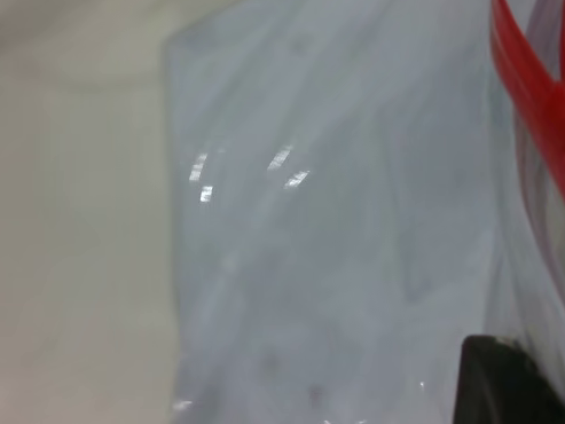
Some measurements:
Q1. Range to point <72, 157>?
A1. 0.381 m, roughly.

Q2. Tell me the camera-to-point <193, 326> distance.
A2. I'd estimate 0.284 m.

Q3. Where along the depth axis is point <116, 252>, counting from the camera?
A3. About 0.336 m from the camera.

